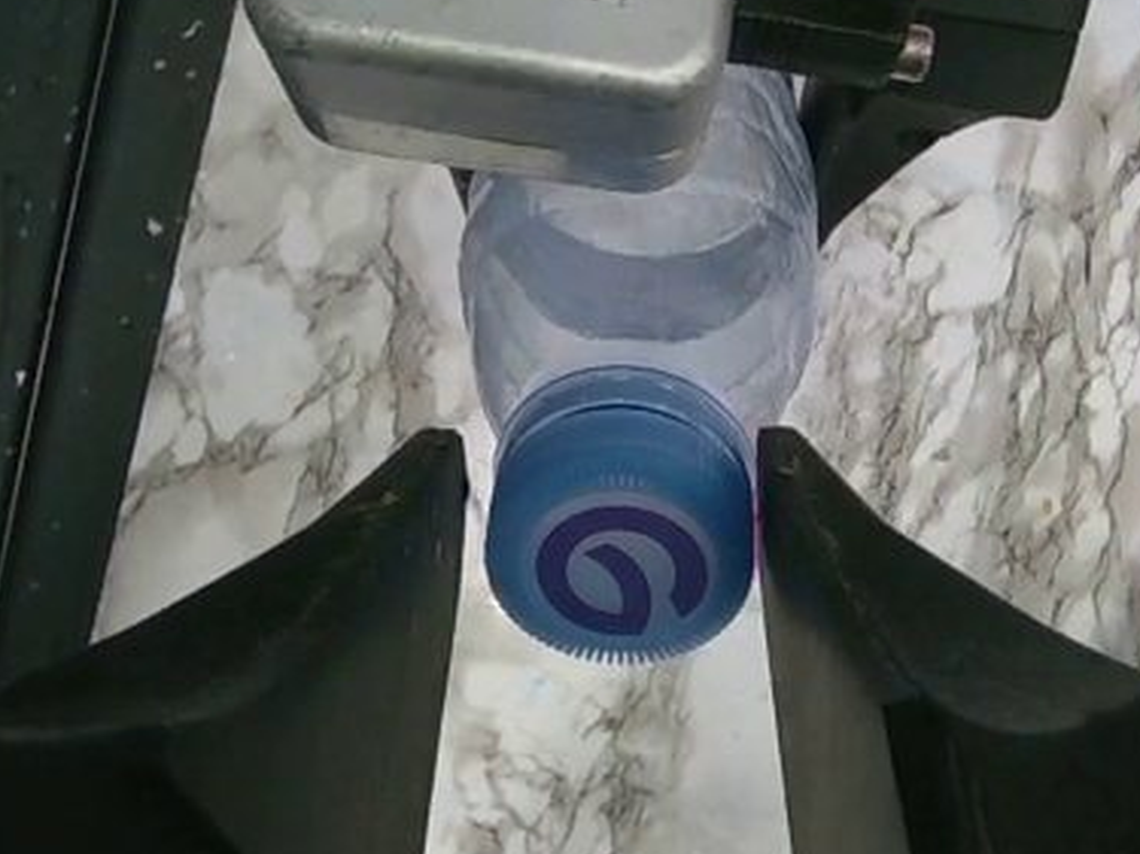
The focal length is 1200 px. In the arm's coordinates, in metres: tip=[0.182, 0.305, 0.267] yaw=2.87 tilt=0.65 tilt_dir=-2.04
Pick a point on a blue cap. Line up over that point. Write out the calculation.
Blue cap: at (624, 490)
Where the gripper would land: (606, 455)
Gap right in the picture ≈ 0.000 m
Gap up in the picture ≈ 0.003 m
Picture right, in the arm's axes = (cos(yaw), sin(yaw)) = (cos(2.87), sin(2.87)) = (-0.963, 0.268)
Picture up, in the arm's axes = (-sin(yaw), cos(yaw)) = (-0.268, -0.963)
Move = gap right × picture right + gap up × picture up = 0.000 × (-0.963, 0.268) + 0.003 × (-0.268, -0.963) = (-0.001, -0.003) m
Target = tip + move = (0.182, 0.305) + (-0.001, -0.003) = (0.181, 0.302) m
Distance to move = √((-0.001)² + (-0.003)²) = 0.003 m
Lined up to begin with (within 0.02 m)? 0.003 < 0.02, so yes
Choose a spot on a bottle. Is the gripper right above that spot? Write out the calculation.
Bottle: at (697, 275)
Where the gripper would land: (606, 455)
Gap right in the picture ≈ 0.016 m
Gap up in the picture ≈ 0.016 m
Picture right, in the arm's axes = (cos(yaw), sin(yaw)) = (cos(2.87), sin(2.87)) = (-0.963, 0.268)
Picture up, in the arm's axes = (-sin(yaw), cos(yaw)) = (-0.268, -0.963)
Move = gap right × picture right + gap up × picture up = 0.016 × (-0.963, 0.268) + 0.016 × (-0.268, -0.963) = (-0.020, -0.011) m
Target = tip + move = (0.182, 0.305) + (-0.020, -0.011) = (0.162, 0.294) m
Distance to move = √((-0.020)² + (-0.011)²) = 0.023 m
Lined up (within 0.02 m)? 0.023 ≥ 0.02, so no
